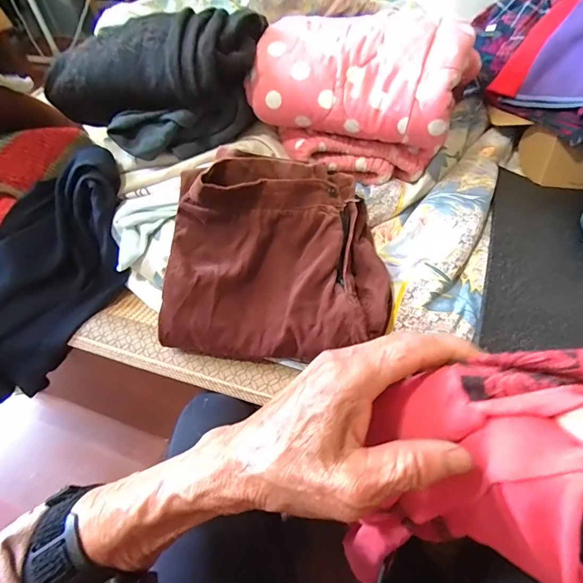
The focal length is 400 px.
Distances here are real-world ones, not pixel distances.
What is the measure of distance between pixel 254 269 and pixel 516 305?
298mm

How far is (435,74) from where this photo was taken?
17.88 inches

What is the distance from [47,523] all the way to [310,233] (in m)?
0.358

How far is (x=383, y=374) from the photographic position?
185mm

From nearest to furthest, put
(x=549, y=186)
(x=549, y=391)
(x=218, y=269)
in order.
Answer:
(x=549, y=391) < (x=218, y=269) < (x=549, y=186)

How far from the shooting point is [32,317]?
51.1 centimetres

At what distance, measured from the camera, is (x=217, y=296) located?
44.8cm

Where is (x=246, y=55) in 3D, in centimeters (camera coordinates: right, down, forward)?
(-5.4, -28.3, 48.1)

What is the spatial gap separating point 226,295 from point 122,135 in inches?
9.90

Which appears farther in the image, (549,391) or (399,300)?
(399,300)

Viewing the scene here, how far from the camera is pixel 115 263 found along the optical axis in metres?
0.497

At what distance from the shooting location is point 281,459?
0.183 meters

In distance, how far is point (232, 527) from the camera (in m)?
0.380

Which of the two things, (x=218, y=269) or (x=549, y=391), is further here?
(x=218, y=269)

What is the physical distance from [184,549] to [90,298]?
32.8 cm

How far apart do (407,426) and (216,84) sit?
43.7cm

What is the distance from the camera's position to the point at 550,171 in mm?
562

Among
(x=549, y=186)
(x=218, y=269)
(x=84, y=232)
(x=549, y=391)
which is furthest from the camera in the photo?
(x=549, y=186)

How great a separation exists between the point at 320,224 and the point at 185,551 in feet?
1.174

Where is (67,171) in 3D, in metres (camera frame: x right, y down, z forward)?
(-0.272, -0.145, 0.487)

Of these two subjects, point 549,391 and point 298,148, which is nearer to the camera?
point 549,391

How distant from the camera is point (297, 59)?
47.4 centimetres

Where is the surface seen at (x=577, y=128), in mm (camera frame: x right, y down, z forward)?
(371, -211, 520)
